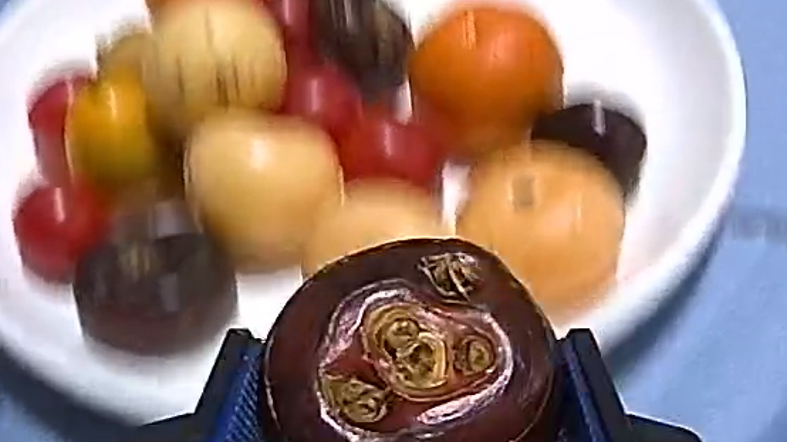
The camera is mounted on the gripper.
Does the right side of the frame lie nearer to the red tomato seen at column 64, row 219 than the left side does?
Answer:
No.
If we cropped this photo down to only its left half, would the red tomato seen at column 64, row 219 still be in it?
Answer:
Yes.
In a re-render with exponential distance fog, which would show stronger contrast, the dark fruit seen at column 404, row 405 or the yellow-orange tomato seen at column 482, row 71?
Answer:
The dark fruit.
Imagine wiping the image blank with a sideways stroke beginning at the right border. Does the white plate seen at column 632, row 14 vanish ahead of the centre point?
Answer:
Yes.
